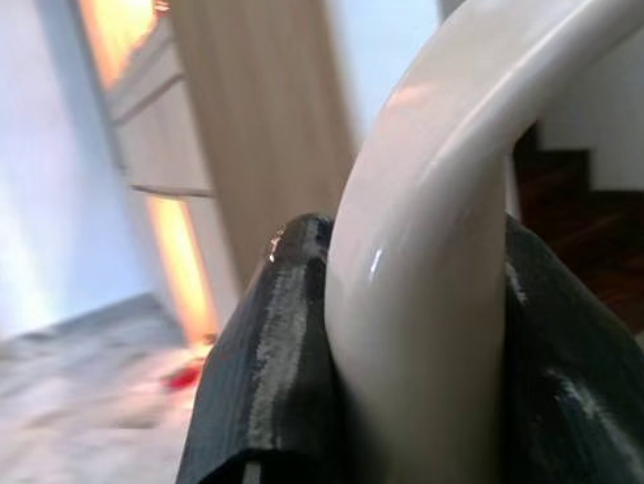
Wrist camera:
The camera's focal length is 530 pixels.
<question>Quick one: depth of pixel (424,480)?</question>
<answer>2.5 in</answer>
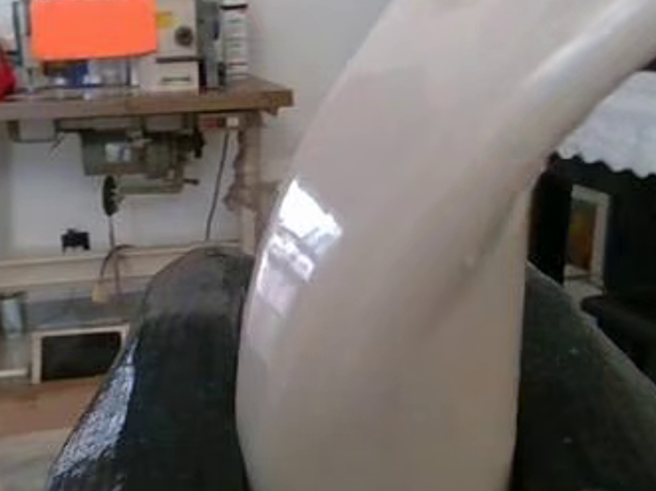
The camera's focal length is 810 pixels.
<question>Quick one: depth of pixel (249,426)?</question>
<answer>2.4 in</answer>
